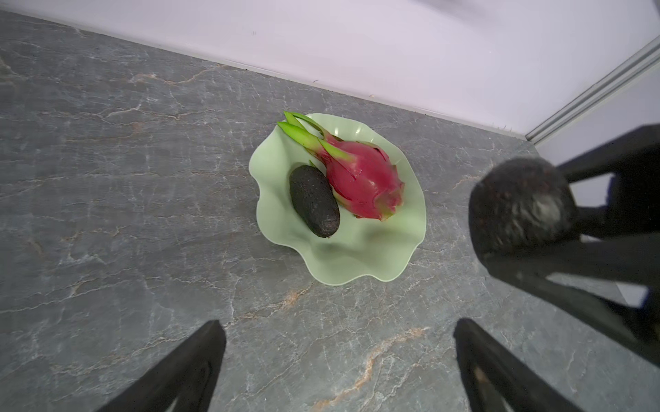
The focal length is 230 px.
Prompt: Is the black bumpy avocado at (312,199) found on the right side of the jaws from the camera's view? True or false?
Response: False.

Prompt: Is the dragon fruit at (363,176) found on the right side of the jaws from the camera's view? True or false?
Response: True.

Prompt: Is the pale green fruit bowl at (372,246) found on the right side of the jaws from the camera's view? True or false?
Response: True.

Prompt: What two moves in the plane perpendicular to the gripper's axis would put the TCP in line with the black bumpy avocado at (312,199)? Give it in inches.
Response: The gripper should go 0.9 inches left and 1.4 inches down.

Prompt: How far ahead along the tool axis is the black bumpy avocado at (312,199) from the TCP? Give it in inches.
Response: It's 7.6 inches.

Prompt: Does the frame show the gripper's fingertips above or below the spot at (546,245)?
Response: In the frame, the gripper's fingertips are below the spot at (546,245).

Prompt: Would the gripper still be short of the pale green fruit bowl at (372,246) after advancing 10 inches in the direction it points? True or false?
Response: False.

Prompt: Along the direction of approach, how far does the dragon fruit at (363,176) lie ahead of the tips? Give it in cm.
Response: The dragon fruit at (363,176) is 19.8 centimeters ahead.

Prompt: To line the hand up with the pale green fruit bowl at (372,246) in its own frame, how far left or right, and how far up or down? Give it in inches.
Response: It's 2.1 inches right and 3.9 inches down.

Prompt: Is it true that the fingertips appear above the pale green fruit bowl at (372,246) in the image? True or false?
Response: False.

